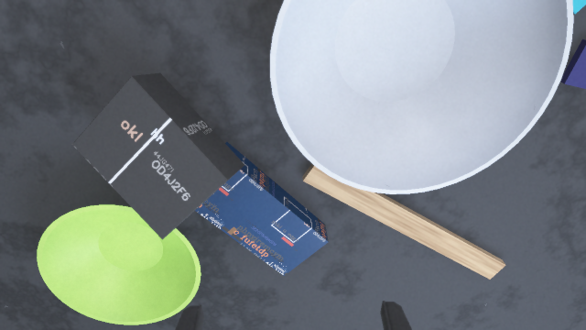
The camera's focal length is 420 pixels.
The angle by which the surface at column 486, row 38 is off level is 40°.
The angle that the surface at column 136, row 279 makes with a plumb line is 54°.
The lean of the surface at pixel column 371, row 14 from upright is 90°.
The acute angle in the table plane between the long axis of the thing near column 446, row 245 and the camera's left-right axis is 32°.
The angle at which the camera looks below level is 61°.
